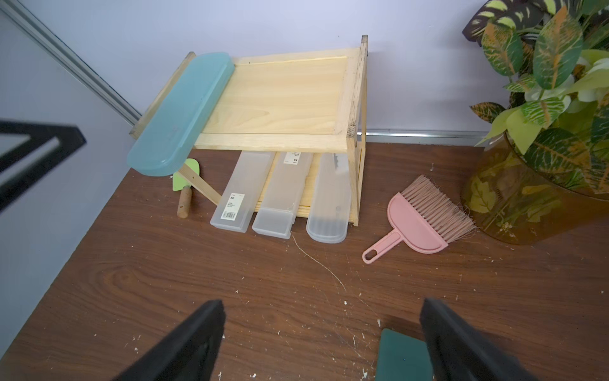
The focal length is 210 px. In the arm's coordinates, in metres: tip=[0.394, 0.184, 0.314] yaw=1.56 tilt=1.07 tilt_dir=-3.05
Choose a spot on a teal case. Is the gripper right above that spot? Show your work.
Teal case: at (161, 148)
Going straight down, the gripper lands at: (350, 337)
Offset right in the picture ~ -0.220 m
Offset up in the picture ~ 0.189 m
Picture right, in the arm's axes = (cos(yaw), sin(yaw)) = (cos(1.56), sin(1.56)) = (0.011, 1.000)
Picture up, in the arm's axes = (-sin(yaw), cos(yaw)) = (-1.000, 0.011)
Move = offset right * picture right + offset up * picture up = -0.220 * (0.011, 1.000) + 0.189 * (-1.000, 0.011) = (-0.191, -0.218) m
Goal = tip + move = (0.394, 0.184) + (-0.191, -0.218) = (0.203, -0.034) m
Length of the move = sqrt((-0.191)**2 + (-0.218)**2) = 0.290 m
Lined up (within 0.02 m)? 0.290 >= 0.02, so no
